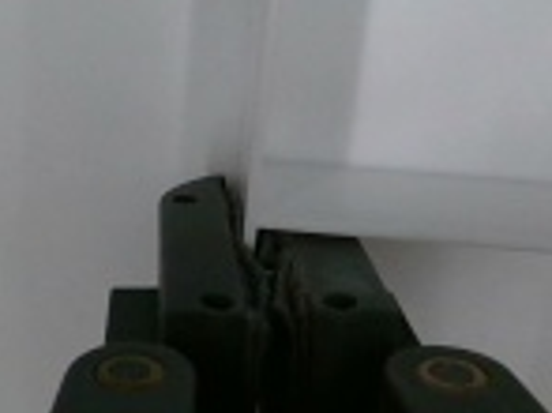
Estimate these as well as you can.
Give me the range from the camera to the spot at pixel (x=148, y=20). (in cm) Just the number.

10.1

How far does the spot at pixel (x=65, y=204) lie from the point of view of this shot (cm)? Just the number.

10.8

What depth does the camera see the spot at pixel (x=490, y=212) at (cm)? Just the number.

9.6

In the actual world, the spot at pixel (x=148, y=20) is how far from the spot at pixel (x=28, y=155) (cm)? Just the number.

2.4

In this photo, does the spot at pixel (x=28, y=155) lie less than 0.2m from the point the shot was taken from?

yes

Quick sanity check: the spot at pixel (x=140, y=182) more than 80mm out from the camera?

yes

